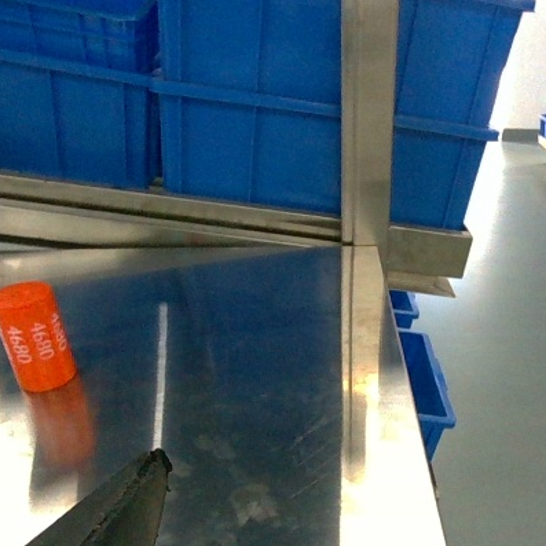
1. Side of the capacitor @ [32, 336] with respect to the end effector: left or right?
left
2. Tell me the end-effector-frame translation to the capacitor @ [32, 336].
left: 25.9 cm, then down: 14.9 cm, then forward: 30.8 cm
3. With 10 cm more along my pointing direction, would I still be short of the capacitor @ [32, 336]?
yep
